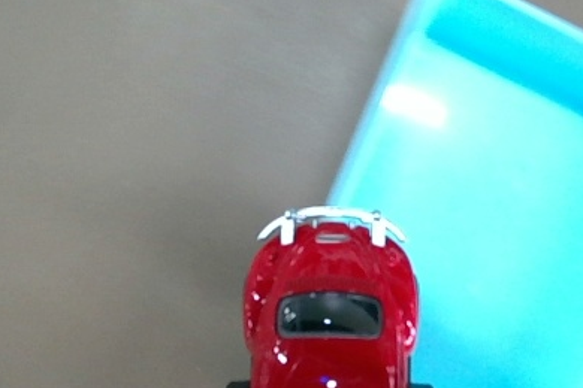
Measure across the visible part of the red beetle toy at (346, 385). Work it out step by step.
Physical size ≈ 3.6 cm
Endpoints: (249, 385), (408, 386)
Apparent size = √((408 - 249)² + (386 - 385)²) = 159 px
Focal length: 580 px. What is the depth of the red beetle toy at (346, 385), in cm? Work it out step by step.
Distance = focal length × physical size / apparent size = 580 × 3.6 / 159 = 13.1 cm
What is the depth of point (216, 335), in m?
0.39
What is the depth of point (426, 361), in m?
0.41
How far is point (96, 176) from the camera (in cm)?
37.2
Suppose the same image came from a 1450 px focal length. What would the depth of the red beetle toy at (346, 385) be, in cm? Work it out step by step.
Distance = focal length × physical size / apparent size = 1450 × 3.6 / 159 = 32.8 cm
